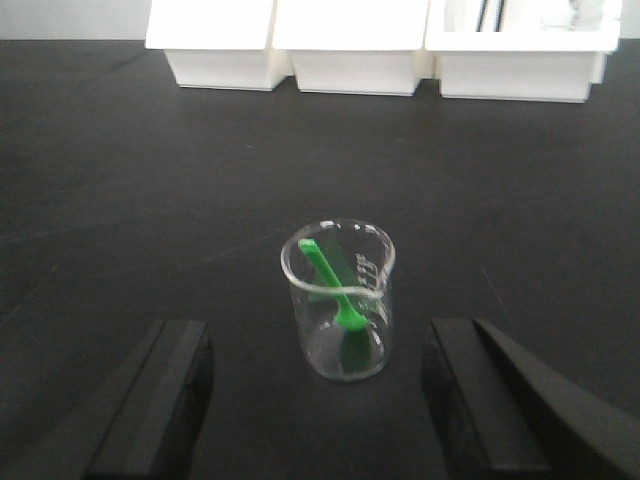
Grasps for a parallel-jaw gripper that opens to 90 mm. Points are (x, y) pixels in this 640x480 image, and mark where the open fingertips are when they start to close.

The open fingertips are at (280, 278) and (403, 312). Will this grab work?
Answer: Yes

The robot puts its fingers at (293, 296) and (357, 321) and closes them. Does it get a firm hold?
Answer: No

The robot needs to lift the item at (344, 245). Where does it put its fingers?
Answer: [[264, 301], [419, 285]]

